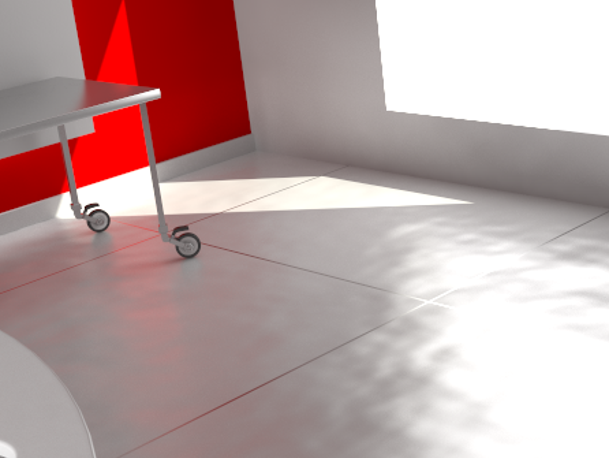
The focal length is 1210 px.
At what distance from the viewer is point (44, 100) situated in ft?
15.2

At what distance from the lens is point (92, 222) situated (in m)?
5.24

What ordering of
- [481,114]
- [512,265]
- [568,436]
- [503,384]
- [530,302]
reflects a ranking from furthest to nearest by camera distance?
1. [481,114]
2. [512,265]
3. [530,302]
4. [503,384]
5. [568,436]

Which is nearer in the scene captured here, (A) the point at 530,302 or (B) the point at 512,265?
(A) the point at 530,302

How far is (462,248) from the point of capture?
14.9 feet

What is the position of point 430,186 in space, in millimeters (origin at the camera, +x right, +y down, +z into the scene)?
(560, -187, 5338)

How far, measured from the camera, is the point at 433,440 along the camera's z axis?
3149mm

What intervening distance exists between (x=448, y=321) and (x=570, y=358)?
1.62 ft

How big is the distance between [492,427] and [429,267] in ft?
4.13

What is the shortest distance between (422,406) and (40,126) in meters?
1.77

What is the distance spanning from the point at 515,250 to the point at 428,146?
109 centimetres

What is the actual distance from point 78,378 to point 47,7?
1.90 m

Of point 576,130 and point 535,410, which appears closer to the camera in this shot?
point 535,410

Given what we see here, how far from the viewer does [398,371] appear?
3.58 metres

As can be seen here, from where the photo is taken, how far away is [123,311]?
14.2 feet

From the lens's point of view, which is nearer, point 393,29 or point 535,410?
point 535,410

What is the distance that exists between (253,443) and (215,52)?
10.4 feet

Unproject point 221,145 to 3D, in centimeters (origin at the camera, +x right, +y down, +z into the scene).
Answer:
(-42, -42, 617)

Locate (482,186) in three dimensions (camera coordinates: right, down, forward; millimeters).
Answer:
(775, -184, 5229)

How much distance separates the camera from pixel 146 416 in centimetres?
350

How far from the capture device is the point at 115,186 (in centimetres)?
577

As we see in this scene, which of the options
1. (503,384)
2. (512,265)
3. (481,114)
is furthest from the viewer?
(481,114)

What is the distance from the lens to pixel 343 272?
4.43 metres
